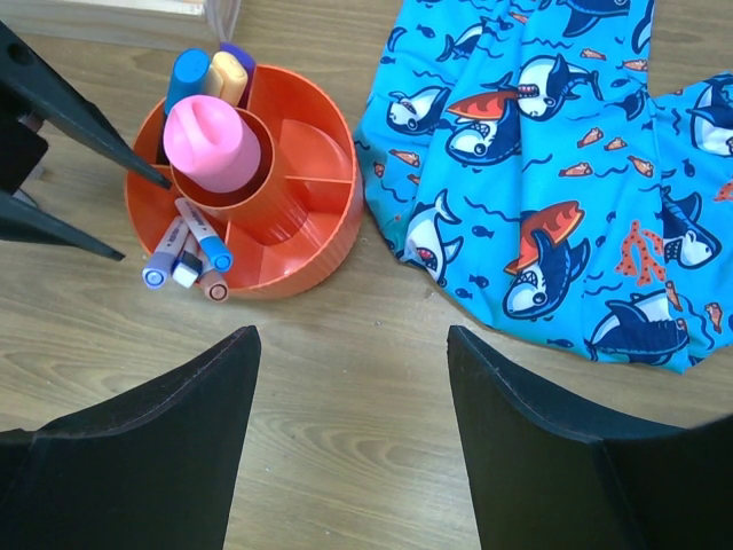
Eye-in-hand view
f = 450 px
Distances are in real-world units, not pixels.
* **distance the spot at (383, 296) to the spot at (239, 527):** 20.8 cm.
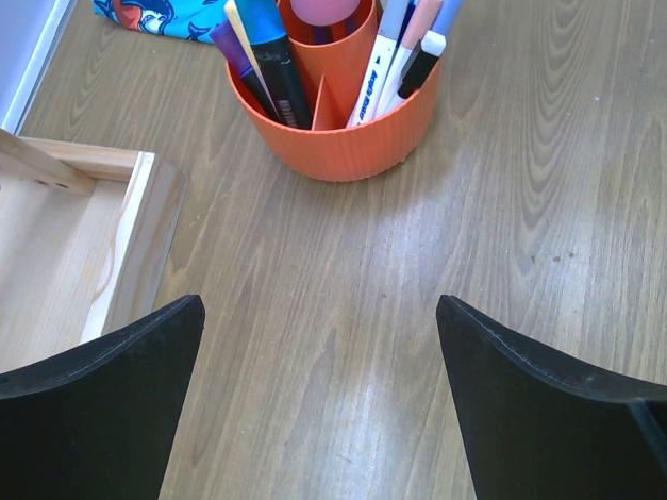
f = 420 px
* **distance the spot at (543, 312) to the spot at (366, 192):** 16.4 cm.
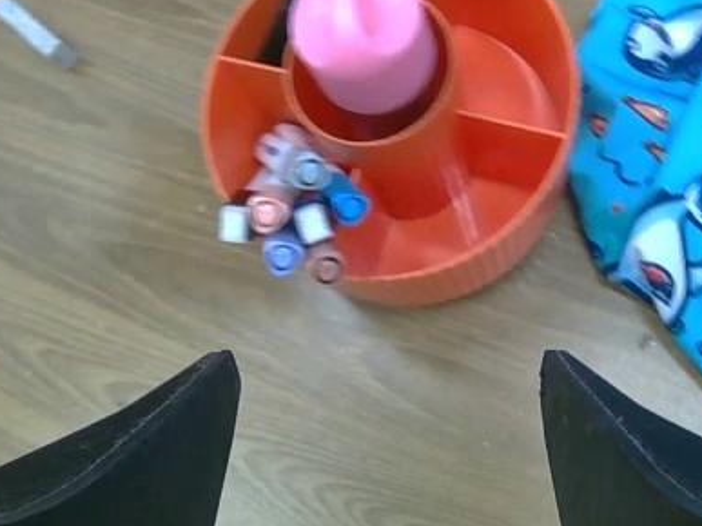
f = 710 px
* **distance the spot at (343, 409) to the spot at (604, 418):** 26.0 cm.
